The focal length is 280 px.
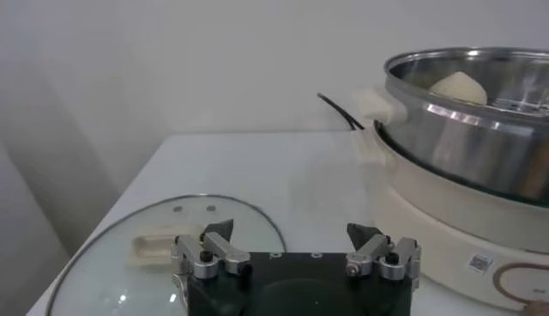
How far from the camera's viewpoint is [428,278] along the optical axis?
344 mm

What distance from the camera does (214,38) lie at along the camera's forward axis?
0.587m

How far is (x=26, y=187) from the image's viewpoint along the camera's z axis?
65.5 centimetres

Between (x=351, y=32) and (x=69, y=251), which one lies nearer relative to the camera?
(x=351, y=32)

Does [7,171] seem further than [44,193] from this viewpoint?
No

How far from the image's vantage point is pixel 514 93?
0.414m

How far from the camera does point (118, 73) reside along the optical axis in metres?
0.623

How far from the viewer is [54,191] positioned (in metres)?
0.790

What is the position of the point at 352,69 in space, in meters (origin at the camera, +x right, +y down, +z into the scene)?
(0.166, -0.196, 0.617)

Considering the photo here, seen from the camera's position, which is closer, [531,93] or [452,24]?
[531,93]

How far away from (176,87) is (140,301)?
45.8 cm

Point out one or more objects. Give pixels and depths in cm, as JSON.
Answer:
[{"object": "steamer wall", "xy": [463, 129], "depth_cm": 24.9}]

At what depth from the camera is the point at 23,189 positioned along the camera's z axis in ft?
2.125

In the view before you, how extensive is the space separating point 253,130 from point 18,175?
0.547 metres

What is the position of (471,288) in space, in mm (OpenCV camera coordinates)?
(211, 140, 302)

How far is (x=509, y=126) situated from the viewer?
226 millimetres

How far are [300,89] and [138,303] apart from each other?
50.1 centimetres

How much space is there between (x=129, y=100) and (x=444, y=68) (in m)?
0.641
